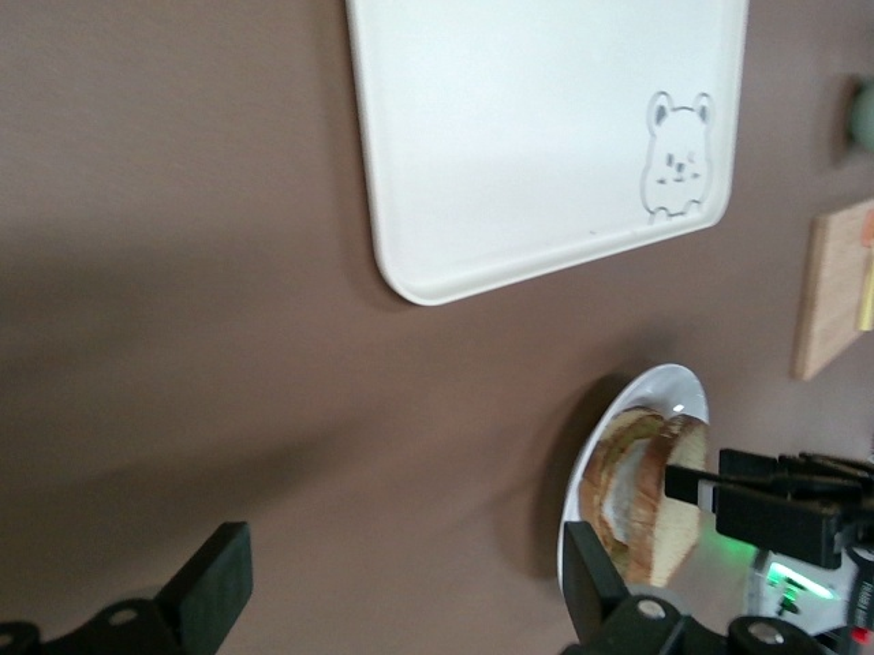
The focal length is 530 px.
> Distance from the end of the fingers to the white plate @ [669, 389], please. (in m) Number only.
0.35
